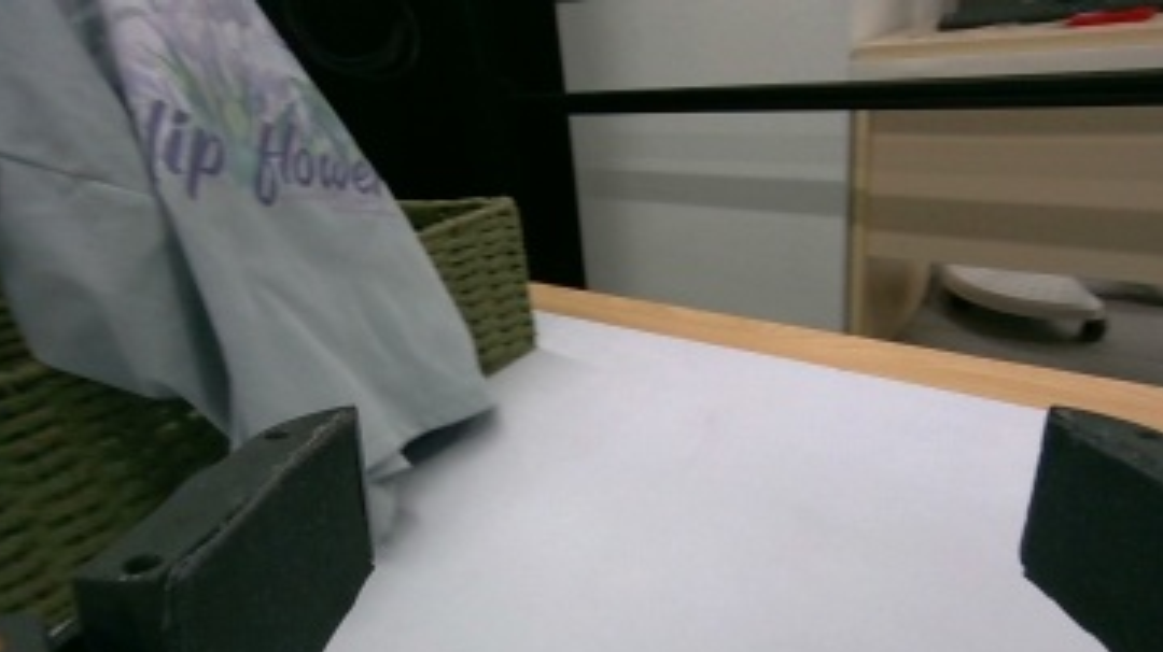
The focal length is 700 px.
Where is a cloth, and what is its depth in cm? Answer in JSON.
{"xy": [221, 282], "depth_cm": 32.1}
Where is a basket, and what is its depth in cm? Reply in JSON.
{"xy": [75, 453], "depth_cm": 32.6}
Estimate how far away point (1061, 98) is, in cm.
91.2
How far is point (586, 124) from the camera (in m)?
1.742
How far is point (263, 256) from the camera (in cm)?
34.6
